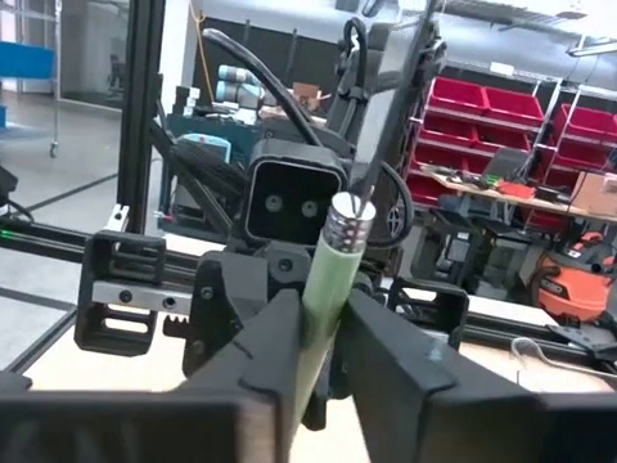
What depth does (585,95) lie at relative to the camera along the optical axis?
155.60 inches

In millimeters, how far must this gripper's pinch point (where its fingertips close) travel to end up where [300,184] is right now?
111

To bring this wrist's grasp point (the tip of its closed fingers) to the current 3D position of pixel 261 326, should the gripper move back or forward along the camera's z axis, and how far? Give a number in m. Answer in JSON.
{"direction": "back", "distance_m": 0.029}

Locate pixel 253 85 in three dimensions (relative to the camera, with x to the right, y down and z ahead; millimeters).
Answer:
(-329, -868, 2454)

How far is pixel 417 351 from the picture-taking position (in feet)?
0.235

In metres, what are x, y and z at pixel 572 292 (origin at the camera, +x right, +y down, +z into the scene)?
(1.642, 0.382, 2.706)

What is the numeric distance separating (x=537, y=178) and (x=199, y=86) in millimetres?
3095

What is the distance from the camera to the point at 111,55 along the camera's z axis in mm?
4685

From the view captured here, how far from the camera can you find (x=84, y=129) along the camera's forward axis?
511.6 centimetres

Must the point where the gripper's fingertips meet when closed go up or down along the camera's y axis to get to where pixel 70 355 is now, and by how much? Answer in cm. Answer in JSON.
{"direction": "down", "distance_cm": 11.3}

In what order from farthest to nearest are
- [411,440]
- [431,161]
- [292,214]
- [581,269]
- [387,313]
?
[431,161] → [581,269] → [292,214] → [387,313] → [411,440]

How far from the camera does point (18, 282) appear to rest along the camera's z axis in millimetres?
1993

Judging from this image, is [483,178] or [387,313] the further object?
[483,178]

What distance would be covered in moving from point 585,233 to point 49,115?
5331mm

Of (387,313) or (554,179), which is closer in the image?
(387,313)

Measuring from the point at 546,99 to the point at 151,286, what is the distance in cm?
448.0

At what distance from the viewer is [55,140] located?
3.995 metres

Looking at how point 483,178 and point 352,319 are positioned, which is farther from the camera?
point 483,178

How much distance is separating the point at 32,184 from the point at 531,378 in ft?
11.544

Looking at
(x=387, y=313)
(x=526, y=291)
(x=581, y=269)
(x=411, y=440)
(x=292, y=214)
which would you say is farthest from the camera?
(x=526, y=291)

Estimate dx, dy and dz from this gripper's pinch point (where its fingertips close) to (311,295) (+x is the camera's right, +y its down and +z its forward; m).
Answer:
(-0.002, -0.004, -0.015)

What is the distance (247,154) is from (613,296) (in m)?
3.208

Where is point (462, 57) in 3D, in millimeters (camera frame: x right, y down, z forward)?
(1496, -1709, 4182)

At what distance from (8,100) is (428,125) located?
14.862ft

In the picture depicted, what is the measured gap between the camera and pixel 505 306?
30.63 inches

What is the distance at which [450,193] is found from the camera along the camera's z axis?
11.444ft

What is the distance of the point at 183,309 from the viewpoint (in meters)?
0.195
